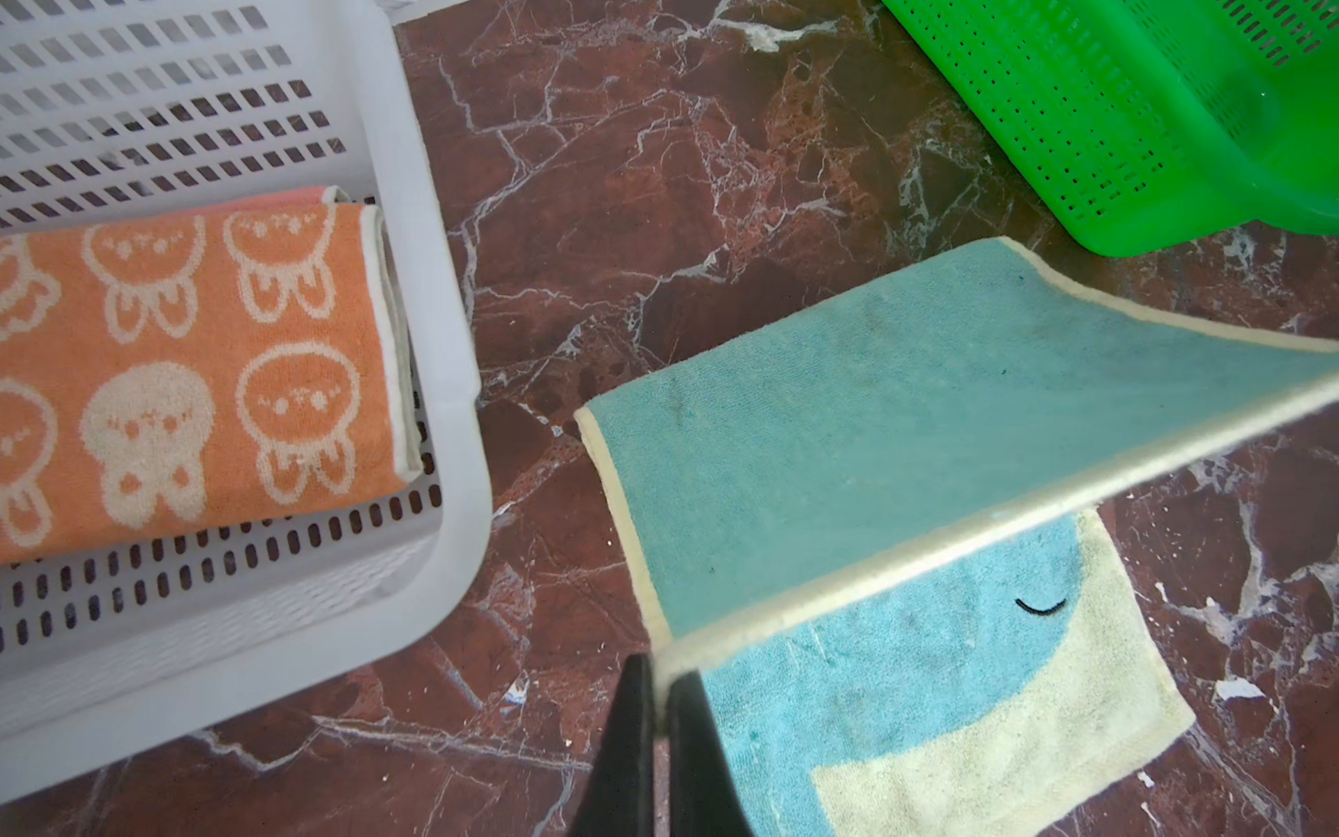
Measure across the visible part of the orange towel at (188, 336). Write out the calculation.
True size ~ 13.3 cm
Endpoints: (173, 216), (213, 525)
Apparent size = sqrt((213 - 173)**2 + (525 - 216)**2) = 312 px
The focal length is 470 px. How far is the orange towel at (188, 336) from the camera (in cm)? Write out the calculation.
Depth = focal length * true size / apparent size = 470 * 13.3 / 312 = 20.0 cm
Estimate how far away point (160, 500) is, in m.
0.20
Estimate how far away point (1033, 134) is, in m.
0.28
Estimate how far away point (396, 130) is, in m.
0.16
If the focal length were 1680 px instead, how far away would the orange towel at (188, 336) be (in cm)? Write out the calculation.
Depth = focal length * true size / apparent size = 1680 * 13.3 / 312 = 71.6 cm
